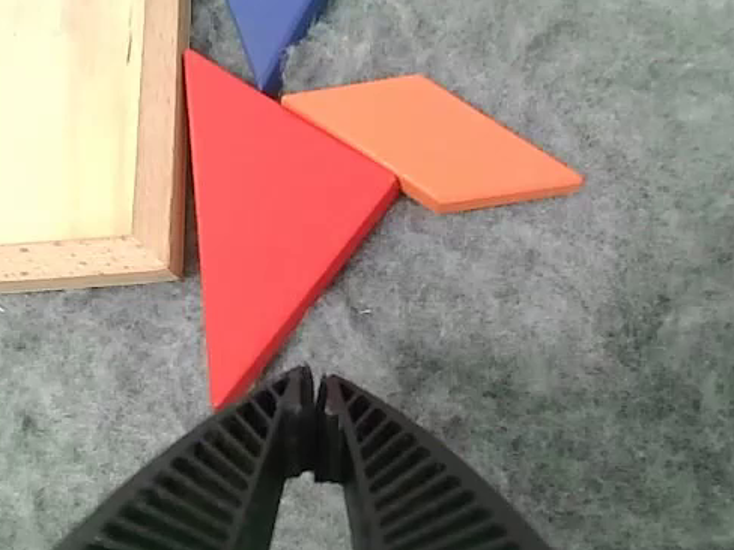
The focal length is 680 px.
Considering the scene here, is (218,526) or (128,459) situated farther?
(128,459)

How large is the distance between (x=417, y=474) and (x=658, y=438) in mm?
74

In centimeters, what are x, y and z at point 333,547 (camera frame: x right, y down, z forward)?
(-0.7, 5.9, 14.7)

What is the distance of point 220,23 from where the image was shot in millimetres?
189

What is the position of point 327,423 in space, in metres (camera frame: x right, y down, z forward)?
(-0.007, 0.026, 0.118)

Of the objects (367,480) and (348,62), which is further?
(348,62)

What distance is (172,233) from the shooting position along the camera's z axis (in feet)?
0.534

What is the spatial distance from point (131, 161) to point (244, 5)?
0.051 meters

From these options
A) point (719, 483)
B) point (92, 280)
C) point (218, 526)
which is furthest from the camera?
point (92, 280)

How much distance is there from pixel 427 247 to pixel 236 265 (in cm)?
4.6

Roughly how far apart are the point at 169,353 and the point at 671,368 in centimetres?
11.6

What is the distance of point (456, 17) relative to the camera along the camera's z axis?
0.601 ft

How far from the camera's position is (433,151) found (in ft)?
0.538

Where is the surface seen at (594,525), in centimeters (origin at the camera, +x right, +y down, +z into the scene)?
(4.8, 5.3, 14.3)

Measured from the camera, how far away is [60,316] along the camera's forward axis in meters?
0.168

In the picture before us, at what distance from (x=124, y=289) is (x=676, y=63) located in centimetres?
15.0

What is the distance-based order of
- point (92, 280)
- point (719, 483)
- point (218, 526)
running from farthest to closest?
point (92, 280) → point (719, 483) → point (218, 526)

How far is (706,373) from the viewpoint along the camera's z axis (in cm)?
15.0

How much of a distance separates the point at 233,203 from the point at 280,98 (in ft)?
0.112

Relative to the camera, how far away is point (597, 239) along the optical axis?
0.162m

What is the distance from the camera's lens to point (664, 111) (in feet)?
0.555

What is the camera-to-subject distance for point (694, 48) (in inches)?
6.83
